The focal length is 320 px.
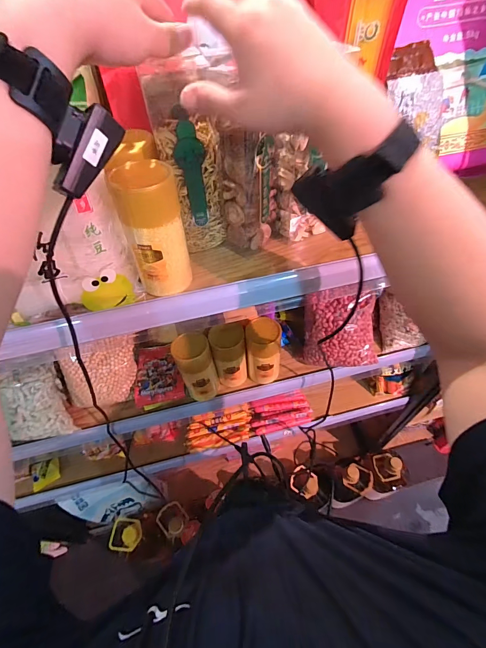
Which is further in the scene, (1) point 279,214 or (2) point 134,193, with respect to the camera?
(1) point 279,214

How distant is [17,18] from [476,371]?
0.376 m

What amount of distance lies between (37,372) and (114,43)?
0.522m

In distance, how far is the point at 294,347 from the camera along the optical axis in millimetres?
687

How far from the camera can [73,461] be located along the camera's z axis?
0.884 metres

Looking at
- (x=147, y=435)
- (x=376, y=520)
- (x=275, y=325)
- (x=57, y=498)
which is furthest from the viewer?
(x=376, y=520)

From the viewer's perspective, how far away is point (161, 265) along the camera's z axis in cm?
35.5

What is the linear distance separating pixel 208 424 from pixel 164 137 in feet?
2.376

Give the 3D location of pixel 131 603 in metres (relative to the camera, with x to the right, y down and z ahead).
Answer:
(-0.089, 0.222, 0.254)

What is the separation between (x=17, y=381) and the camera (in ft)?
1.871

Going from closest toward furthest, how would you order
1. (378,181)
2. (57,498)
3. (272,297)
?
(378,181) → (272,297) → (57,498)

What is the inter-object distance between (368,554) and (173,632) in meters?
0.181

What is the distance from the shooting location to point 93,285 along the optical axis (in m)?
0.352

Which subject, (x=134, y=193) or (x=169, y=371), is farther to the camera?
(x=169, y=371)

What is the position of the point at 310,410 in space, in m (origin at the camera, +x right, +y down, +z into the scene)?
(0.190, 0.246, 0.906)

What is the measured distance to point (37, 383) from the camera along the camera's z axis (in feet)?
1.837

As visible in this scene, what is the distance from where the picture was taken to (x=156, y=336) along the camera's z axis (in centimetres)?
69.1

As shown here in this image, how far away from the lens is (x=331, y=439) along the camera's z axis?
1.460 m

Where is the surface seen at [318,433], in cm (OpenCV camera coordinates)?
(34.3, 50.2, 146.3)

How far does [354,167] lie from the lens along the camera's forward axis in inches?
9.14

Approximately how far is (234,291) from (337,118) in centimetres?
21.8

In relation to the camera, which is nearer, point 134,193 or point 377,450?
point 134,193

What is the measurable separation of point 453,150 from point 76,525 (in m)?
1.815
